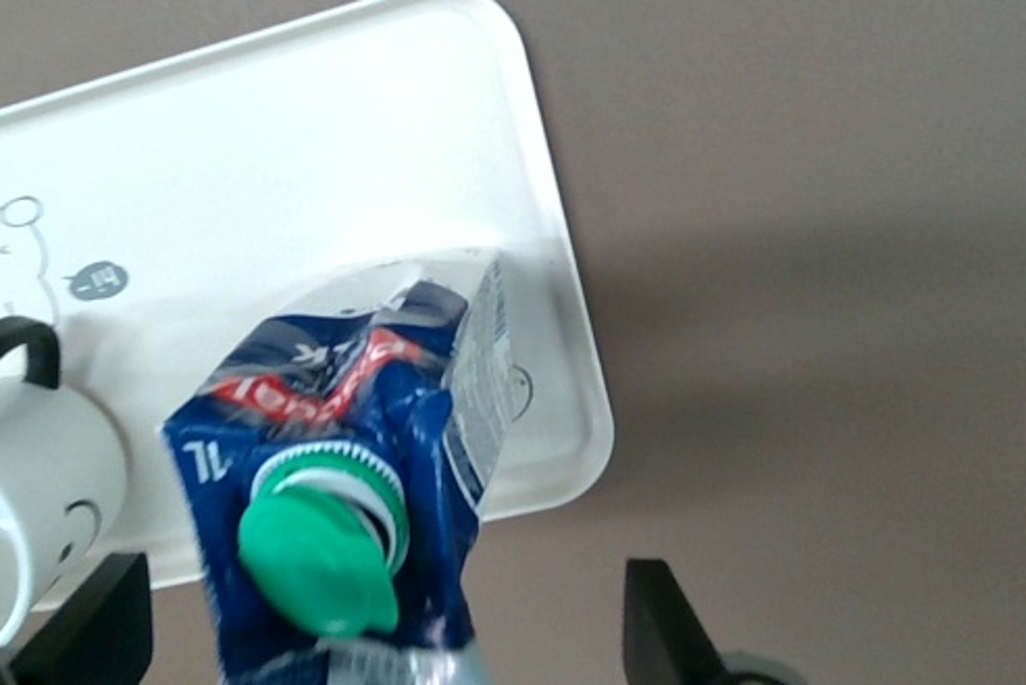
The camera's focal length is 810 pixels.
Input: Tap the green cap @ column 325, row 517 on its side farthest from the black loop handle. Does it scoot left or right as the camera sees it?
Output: Left.
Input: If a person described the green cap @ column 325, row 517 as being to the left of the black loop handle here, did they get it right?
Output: No.
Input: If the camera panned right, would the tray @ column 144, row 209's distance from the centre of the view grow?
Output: Yes.
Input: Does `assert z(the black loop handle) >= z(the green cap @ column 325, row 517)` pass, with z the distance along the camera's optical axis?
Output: Yes.
